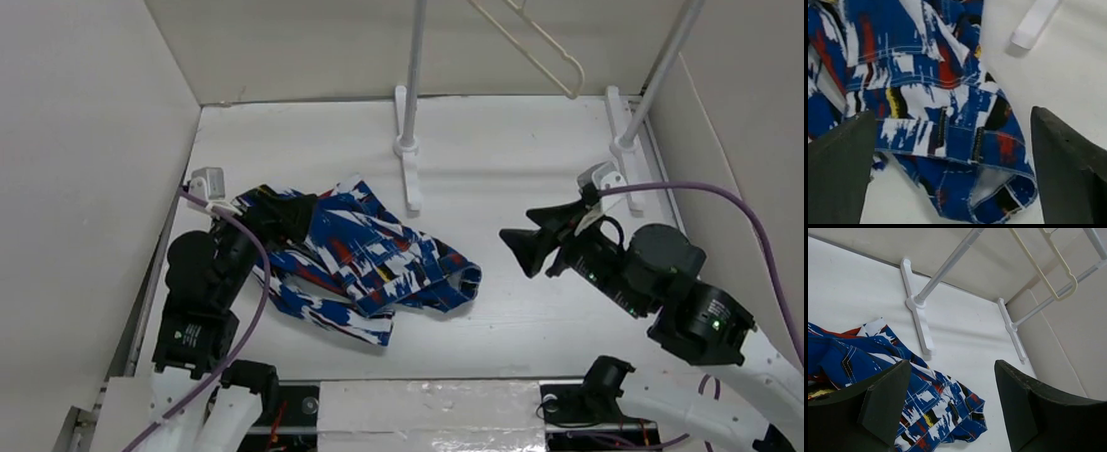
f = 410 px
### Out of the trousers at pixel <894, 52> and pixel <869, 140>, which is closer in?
Pixel <869, 140>

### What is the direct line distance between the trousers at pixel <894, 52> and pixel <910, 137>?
10.6 cm

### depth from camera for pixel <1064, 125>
12.0 cm

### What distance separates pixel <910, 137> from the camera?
48.1 cm

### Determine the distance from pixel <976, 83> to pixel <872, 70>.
14.0 cm

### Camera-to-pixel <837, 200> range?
10.9 cm

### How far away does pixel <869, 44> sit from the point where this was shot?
52.3 cm

